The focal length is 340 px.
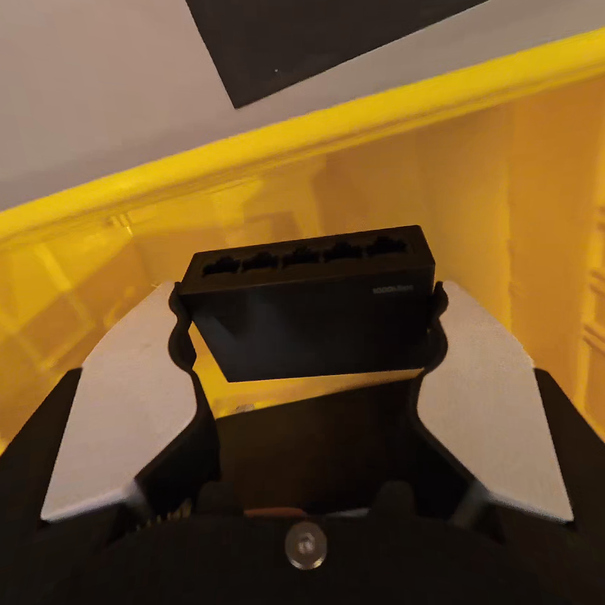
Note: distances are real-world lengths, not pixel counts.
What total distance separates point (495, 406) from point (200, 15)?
0.564 feet

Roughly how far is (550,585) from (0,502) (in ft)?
0.284

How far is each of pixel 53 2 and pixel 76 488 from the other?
18.0cm

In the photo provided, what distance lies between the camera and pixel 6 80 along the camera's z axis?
15.2 centimetres

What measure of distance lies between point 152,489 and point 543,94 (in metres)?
0.169

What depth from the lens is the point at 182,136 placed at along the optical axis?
15.8 centimetres

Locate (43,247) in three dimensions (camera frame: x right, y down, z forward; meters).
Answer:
(-0.096, -0.020, 0.130)

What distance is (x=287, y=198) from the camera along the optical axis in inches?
6.49

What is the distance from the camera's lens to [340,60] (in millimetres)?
142

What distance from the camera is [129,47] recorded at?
14.4cm

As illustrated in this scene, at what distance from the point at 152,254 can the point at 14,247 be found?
2.54 inches

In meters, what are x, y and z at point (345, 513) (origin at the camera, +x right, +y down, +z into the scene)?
(0.019, 0.092, 0.147)

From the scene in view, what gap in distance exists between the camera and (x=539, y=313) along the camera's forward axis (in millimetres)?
159

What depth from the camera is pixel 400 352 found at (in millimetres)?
129

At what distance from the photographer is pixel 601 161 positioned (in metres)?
0.107

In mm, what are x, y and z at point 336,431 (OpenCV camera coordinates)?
(19, 70, 184)

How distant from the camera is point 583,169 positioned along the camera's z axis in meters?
0.114
